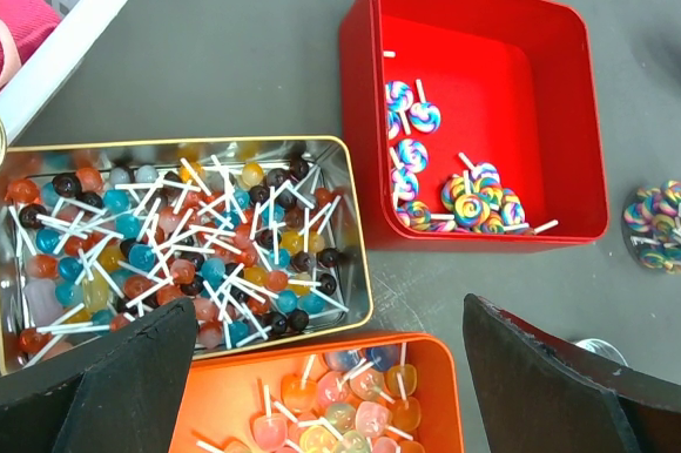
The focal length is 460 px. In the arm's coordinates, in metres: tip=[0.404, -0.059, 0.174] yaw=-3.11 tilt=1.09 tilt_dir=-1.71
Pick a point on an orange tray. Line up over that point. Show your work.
Orange tray: pixel (220, 406)
Going straight down, the gripper lands at: (260, 322)
Error right in the picture ≈ -0.020 m
Error up in the picture ≈ -0.049 m
Picture right, in the arm's axes = (cos(yaw), sin(yaw)) = (cos(-3.11), sin(-3.11)) = (-1.000, -0.032)
Picture up, in the arm's axes = (-sin(yaw), cos(yaw)) = (0.032, -1.000)
Move = error right · picture right + error up · picture up = -0.020 · (-1.000, -0.032) + (-0.049) · (0.032, -1.000) = (0.018, 0.050) m
Target = tip + move = (0.404, -0.059) + (0.018, 0.050) = (0.422, -0.009) m
Length of the move = √(0.018² + 0.050²) = 0.053 m
Lined up before moving (within 0.02 m)? 0.053 ≥ 0.02, so no
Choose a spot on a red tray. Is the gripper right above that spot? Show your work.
Red tray: pixel (499, 55)
Going straight down, the gripper lands at: (260, 322)
Error right in the picture ≈ 0.202 m
Error up in the picture ≈ 0.229 m
Picture right, in the arm's axes = (cos(yaw), sin(yaw)) = (cos(-3.11), sin(-3.11)) = (-1.000, -0.032)
Picture up, in the arm's axes = (-sin(yaw), cos(yaw)) = (0.032, -1.000)
Move = error right · picture right + error up · picture up = 0.202 · (-1.000, -0.032) + 0.229 · (0.032, -1.000) = (-0.195, -0.235) m
Target = tip + move = (0.404, -0.059) + (-0.195, -0.235) = (0.209, -0.294) m
Length of the move = √((-0.195)² + (-0.235)²) = 0.305 m
Lined up (within 0.02 m)? 0.305 ≥ 0.02, so no
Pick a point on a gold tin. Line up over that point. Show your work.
Gold tin: pixel (38, 163)
Going straight down, the gripper lands at: (260, 322)
Error right in the picture ≈ -0.123 m
Error up in the picture ≈ 0.081 m
Picture right, in the arm's axes = (cos(yaw), sin(yaw)) = (cos(-3.11), sin(-3.11)) = (-1.000, -0.032)
Picture up, in the arm's axes = (-sin(yaw), cos(yaw)) = (0.032, -1.000)
Move = error right · picture right + error up · picture up = -0.123 · (-1.000, -0.032) + 0.081 · (0.032, -1.000) = (0.126, -0.077) m
Target = tip + move = (0.404, -0.059) + (0.126, -0.077) = (0.530, -0.136) m
Length of the move = √(0.126² + (-0.077)²) = 0.148 m
Lined up before moving (within 0.02 m)? 0.148 ≥ 0.02, so no
